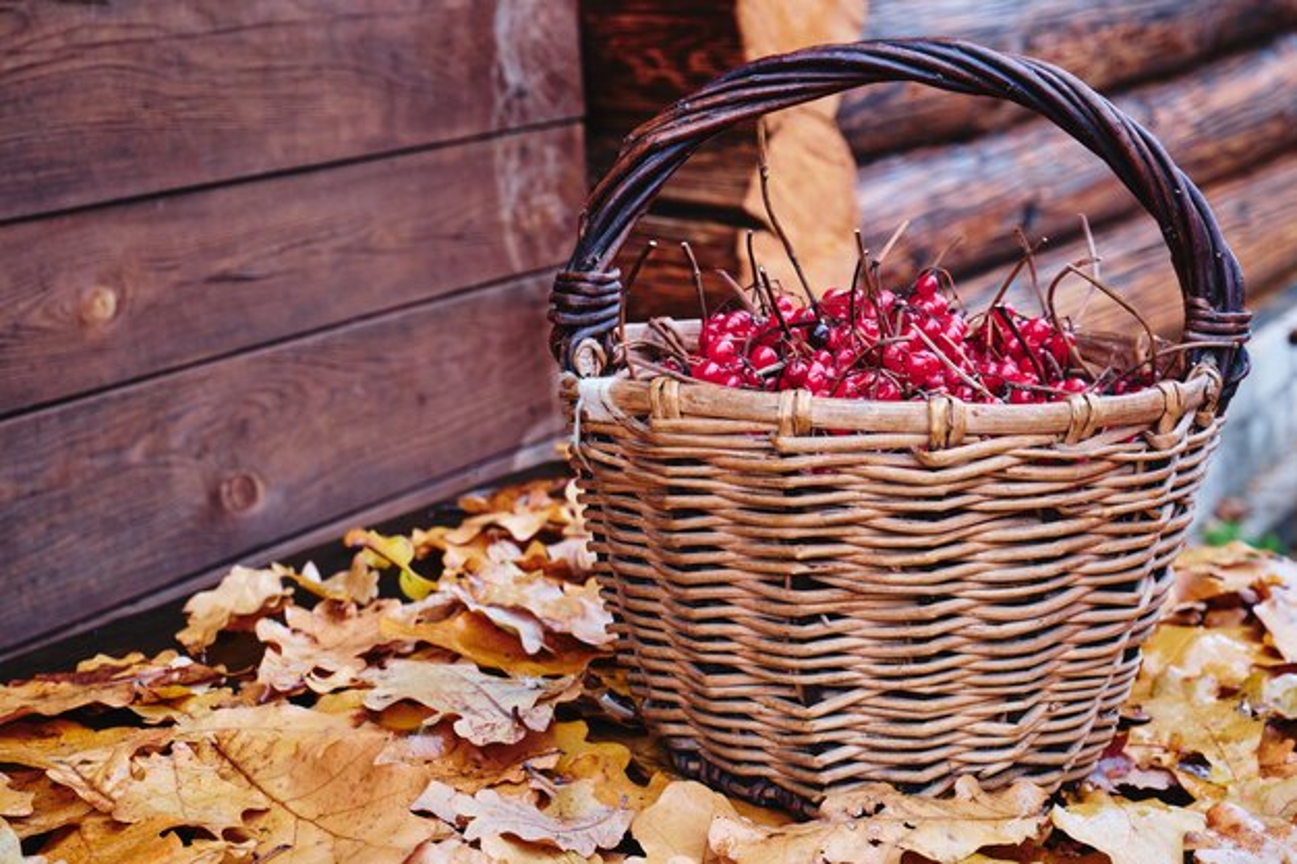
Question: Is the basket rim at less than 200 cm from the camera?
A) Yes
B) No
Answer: A

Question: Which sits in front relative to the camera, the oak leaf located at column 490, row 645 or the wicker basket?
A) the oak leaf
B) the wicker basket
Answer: B

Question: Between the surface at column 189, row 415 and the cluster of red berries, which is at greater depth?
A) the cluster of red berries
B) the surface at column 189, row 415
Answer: B

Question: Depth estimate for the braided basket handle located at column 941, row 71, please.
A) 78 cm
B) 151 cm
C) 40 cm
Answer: A

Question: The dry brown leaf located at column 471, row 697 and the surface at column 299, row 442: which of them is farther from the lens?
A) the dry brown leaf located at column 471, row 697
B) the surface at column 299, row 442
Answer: B

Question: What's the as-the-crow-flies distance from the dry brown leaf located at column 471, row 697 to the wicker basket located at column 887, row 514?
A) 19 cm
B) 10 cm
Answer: A

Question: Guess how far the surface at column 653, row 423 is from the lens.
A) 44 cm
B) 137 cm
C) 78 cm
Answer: C

